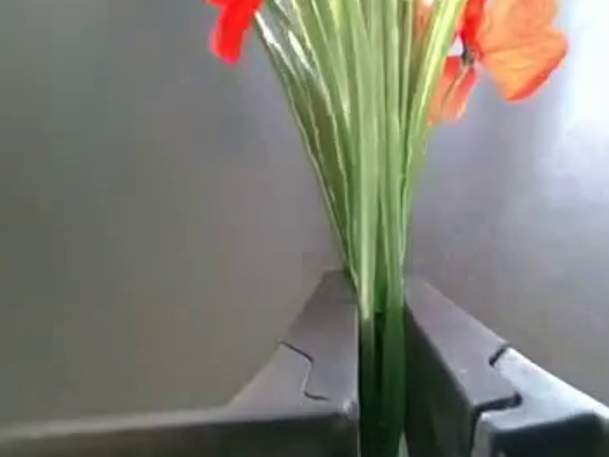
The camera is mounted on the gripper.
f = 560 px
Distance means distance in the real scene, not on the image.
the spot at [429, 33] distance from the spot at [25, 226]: 15 centimetres
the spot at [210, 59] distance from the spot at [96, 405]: 14 centimetres
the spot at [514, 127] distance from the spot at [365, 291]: 12 centimetres
